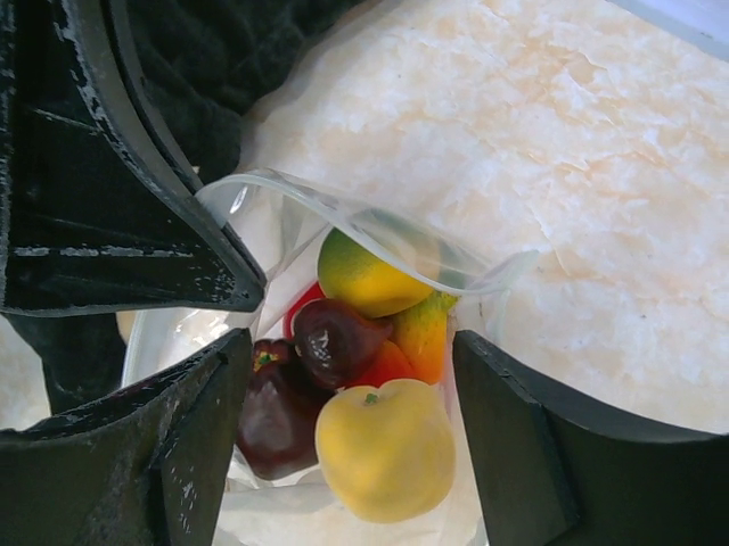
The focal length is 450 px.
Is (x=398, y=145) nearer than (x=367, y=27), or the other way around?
(x=398, y=145)

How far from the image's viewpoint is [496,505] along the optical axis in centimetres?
10.8

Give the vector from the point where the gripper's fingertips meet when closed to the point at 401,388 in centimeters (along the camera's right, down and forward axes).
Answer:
(2.0, 3.0, 5.3)

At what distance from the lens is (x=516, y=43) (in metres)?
0.431

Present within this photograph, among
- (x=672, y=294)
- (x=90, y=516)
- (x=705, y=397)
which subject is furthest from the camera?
(x=672, y=294)

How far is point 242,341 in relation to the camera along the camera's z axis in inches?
5.50

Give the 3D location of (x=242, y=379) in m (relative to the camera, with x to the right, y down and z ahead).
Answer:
(-0.038, 0.032, 0.139)

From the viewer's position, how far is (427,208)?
39.9 cm

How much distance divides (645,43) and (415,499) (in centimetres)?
45.8

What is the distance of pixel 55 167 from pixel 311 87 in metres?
0.374

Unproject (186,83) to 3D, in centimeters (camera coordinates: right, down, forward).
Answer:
(-13.9, -15.1, 34.6)

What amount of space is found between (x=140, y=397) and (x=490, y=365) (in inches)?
3.13

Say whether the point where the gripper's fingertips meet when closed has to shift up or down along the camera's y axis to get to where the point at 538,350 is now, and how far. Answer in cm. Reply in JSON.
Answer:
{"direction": "down", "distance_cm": 3.9}

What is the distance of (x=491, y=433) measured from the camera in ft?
0.361

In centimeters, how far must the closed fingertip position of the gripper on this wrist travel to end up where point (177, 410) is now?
6.9

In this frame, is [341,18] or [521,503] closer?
[521,503]

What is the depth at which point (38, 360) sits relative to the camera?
40.9 cm

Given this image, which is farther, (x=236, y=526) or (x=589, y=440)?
(x=236, y=526)

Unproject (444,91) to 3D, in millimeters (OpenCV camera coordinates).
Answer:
(77, -178, 427)

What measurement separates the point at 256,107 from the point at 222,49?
0.087 metres

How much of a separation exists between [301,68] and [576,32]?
0.894 ft

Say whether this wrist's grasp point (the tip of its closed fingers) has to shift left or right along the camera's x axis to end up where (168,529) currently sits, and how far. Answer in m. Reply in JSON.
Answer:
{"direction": "left", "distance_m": 0.034}

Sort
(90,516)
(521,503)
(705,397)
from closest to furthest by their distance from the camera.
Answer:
(90,516) → (521,503) → (705,397)

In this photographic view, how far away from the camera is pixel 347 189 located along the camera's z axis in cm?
41.4

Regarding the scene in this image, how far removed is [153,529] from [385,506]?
0.120m

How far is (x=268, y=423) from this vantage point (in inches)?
9.72

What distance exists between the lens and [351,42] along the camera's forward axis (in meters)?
0.455
